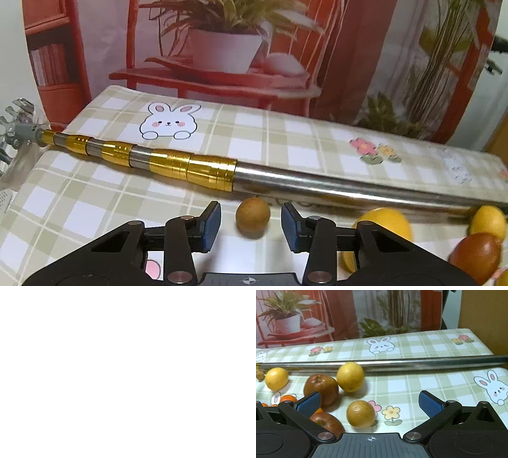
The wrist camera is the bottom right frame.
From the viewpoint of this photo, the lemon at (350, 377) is twenty-seven centimetres away.
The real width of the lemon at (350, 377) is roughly six centimetres.
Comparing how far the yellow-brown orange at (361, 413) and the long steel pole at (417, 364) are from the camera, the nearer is the yellow-brown orange.
